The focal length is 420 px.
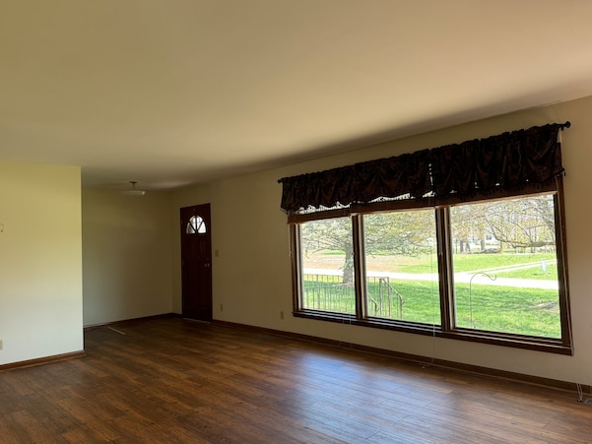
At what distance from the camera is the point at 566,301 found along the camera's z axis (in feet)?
11.6

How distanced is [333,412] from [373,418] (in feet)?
1.08

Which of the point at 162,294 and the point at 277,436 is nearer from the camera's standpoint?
the point at 277,436

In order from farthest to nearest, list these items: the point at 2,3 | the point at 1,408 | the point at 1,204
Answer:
the point at 1,204, the point at 1,408, the point at 2,3

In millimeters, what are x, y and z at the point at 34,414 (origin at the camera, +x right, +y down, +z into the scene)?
(-2144, 1587, 3430)

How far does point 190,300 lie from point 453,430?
5.85 meters

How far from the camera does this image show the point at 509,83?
10.0 feet

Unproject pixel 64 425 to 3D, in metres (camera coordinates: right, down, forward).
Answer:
(-1.77, 1.56, 3.19)

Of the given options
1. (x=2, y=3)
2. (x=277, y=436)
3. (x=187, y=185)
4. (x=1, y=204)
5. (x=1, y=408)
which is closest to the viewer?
(x=2, y=3)

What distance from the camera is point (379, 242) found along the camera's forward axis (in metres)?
4.98

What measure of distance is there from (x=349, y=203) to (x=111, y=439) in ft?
11.2

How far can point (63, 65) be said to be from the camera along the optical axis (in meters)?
2.54

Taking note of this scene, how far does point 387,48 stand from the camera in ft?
8.03

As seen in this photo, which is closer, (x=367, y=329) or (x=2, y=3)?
(x=2, y=3)

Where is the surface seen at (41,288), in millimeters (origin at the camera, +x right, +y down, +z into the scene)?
(-3115, 823, 5135)

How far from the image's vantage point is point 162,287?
8203mm

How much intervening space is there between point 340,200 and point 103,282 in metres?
4.72

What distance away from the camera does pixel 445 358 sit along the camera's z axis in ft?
14.0

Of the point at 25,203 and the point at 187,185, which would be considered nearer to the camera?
the point at 25,203

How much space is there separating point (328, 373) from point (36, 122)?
3.55 meters

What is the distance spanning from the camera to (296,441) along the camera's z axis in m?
2.79

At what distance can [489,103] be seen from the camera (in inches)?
139

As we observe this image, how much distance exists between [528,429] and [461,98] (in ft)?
8.20
